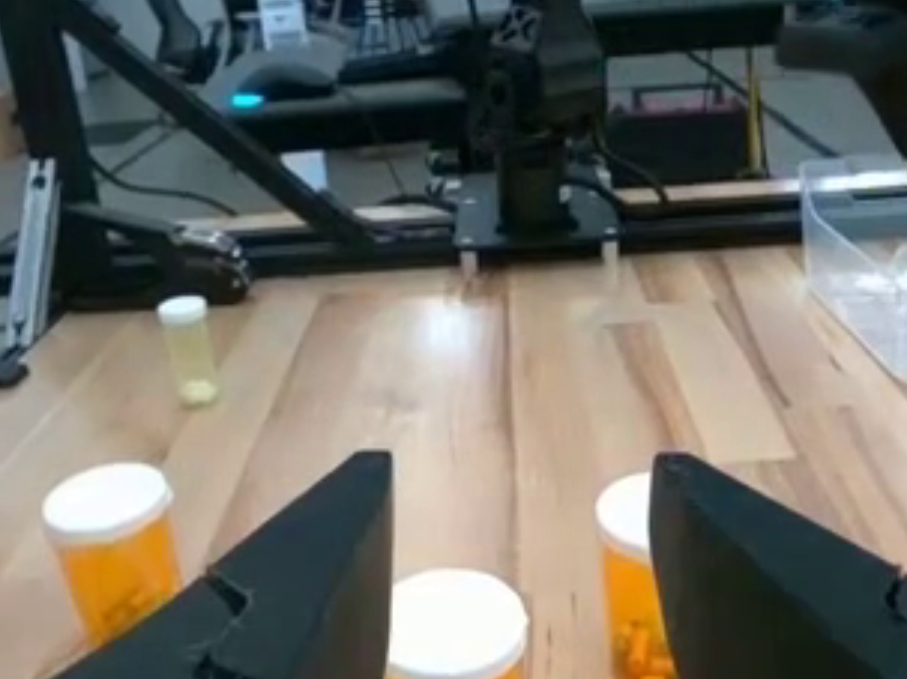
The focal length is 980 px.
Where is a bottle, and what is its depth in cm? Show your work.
Position in the image: (187, 312)
Edges: (180, 296), (197, 406)
Apparent span = sqrt((197 - 180)^2 + (406 - 296)^2) = 111 px
True span: about 6.4 cm
Depth = focal length * true span / apparent span = 980 * 6.4 / 111 = 56.5 cm
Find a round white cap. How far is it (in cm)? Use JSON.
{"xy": [624, 498], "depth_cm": 31.5}
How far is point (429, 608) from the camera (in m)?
0.273
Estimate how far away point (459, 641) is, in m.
0.261
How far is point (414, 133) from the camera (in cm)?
111.7
